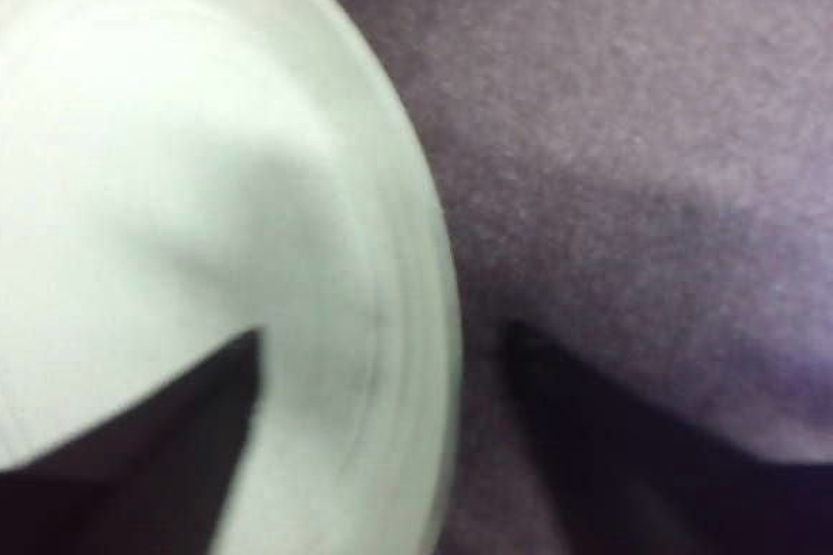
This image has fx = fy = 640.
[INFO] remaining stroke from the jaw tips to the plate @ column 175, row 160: 4 cm
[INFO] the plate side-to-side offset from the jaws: 5 cm to the left
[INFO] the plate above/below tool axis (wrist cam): 3 cm up
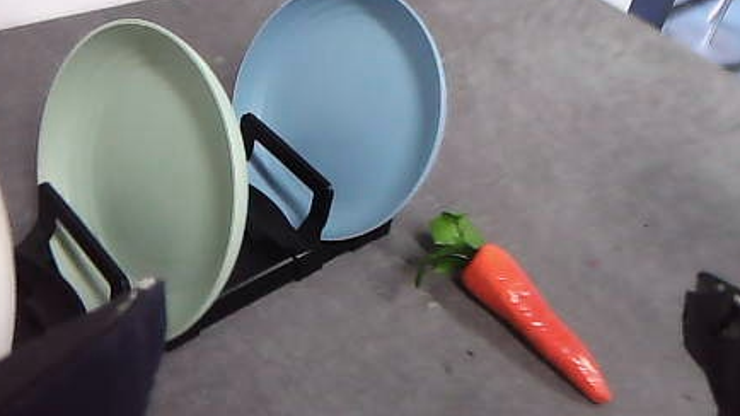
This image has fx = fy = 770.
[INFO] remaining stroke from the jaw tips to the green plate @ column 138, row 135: 37 cm
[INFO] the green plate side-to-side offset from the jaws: 19 cm to the left
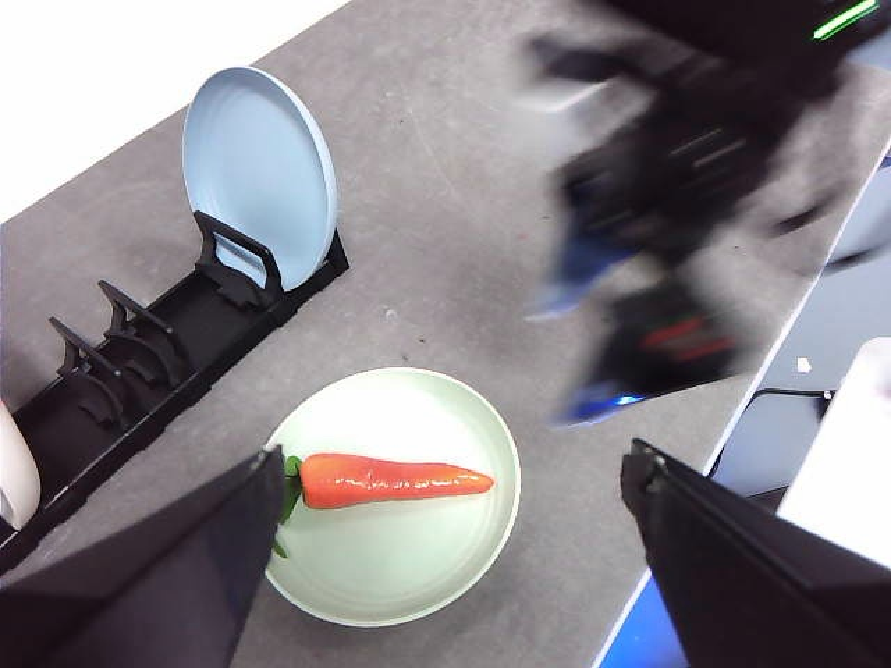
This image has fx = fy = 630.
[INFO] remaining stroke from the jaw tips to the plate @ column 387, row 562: 25 cm
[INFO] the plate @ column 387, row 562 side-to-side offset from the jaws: 5 cm to the left
